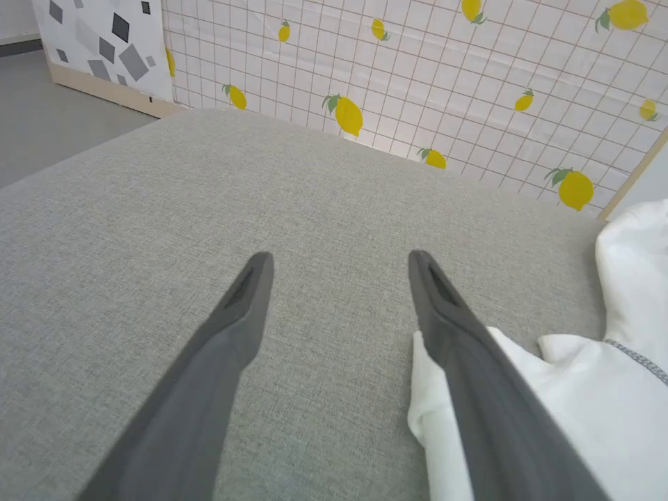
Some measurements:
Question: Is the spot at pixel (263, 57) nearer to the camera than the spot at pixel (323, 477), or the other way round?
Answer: spot at pixel (323, 477)

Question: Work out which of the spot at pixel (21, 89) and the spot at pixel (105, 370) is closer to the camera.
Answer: spot at pixel (105, 370)

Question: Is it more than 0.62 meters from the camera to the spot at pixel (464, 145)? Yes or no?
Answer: Yes

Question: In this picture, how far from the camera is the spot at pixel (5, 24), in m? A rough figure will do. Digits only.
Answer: 1.25

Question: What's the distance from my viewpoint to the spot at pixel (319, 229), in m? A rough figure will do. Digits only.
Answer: 0.26

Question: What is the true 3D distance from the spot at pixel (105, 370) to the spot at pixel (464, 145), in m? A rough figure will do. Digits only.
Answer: 0.88

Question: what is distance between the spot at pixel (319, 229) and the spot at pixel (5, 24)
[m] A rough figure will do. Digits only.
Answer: 1.89

